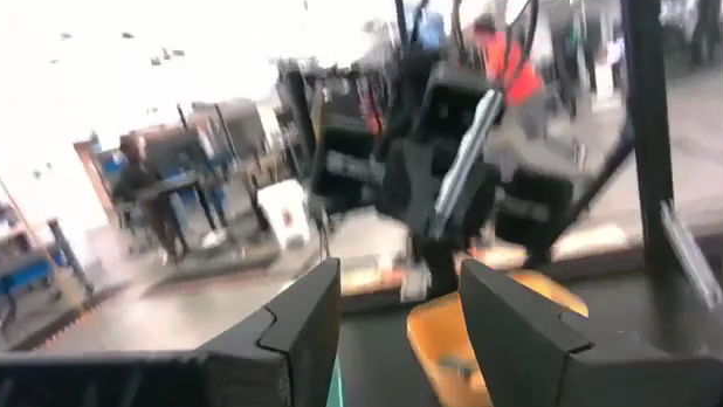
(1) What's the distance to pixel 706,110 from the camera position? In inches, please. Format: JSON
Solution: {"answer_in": 140.9}
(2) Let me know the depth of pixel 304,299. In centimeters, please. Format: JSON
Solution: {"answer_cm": 7.7}
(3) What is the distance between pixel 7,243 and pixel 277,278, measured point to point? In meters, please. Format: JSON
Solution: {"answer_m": 2.721}
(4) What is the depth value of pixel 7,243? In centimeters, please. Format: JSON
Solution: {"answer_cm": 364.8}
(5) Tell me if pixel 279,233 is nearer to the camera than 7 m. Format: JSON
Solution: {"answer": true}
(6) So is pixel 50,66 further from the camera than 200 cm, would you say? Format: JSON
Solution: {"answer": true}
